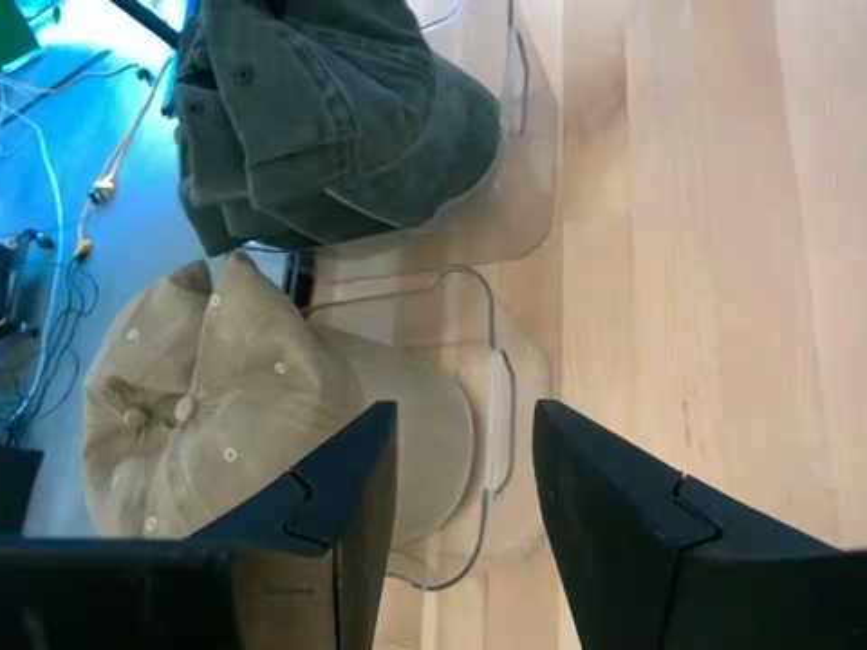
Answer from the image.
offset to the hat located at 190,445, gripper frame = Left: 14.2 centimetres, down: 12.8 centimetres and forward: 20.7 centimetres
